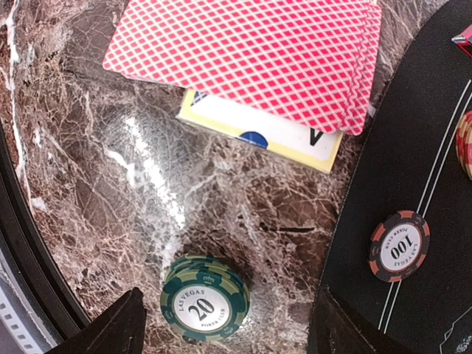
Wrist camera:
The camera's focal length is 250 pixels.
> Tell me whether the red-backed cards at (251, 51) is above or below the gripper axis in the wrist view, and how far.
up by 92 millimetres
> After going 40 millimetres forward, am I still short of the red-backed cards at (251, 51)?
nope
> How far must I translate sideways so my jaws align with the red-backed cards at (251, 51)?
right by 7 millimetres
